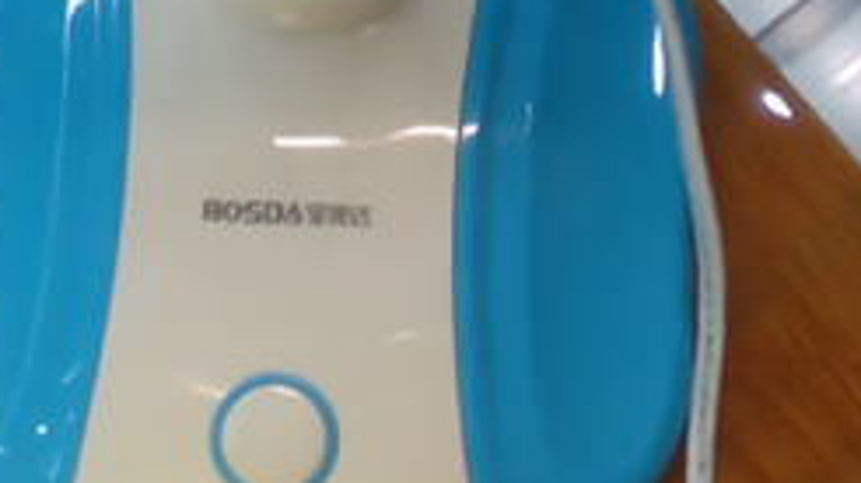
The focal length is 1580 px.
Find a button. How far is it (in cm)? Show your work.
Pixel: (274, 439)
Edges: (211, 439), (337, 439)
Apparent span = 337 - 211 = 126 px
Real span: about 2.6 cm
Depth = focal length * real span / apparent span = 1580 * 2.6 / 126 = 32.6 cm
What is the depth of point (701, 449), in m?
0.336
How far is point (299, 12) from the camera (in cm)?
32.4
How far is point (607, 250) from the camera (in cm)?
33.4
